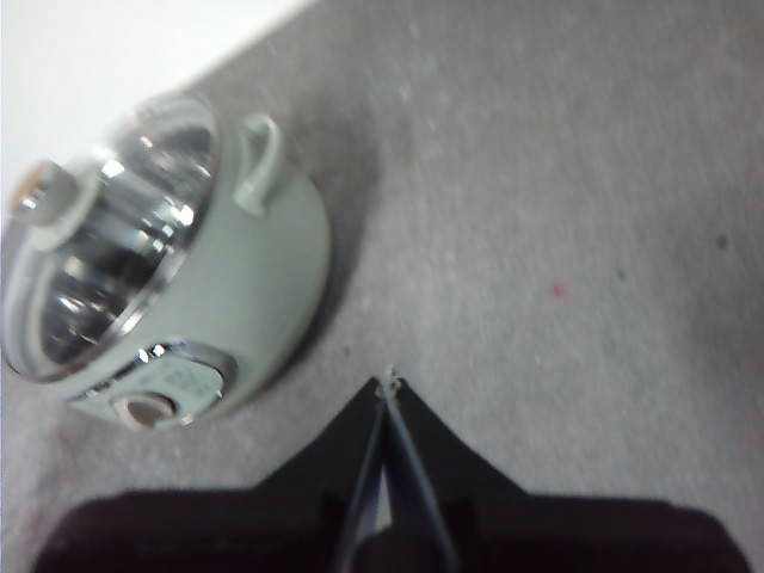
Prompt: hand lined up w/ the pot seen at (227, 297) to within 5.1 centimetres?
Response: No

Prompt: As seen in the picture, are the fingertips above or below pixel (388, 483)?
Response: Above

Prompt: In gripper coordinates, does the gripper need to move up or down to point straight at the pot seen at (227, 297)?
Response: Down

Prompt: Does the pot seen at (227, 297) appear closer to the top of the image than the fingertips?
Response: Yes

